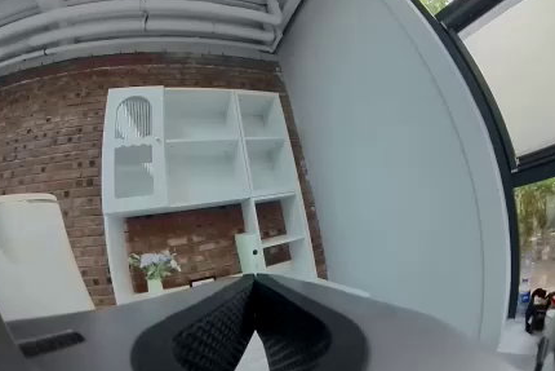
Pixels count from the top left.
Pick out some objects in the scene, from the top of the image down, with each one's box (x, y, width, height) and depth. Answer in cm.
1. white shelf cabinet: [102, 87, 214, 214]; 88.6 cm
2. flower bouquet: [129, 251, 52, 41]; 78.4 cm

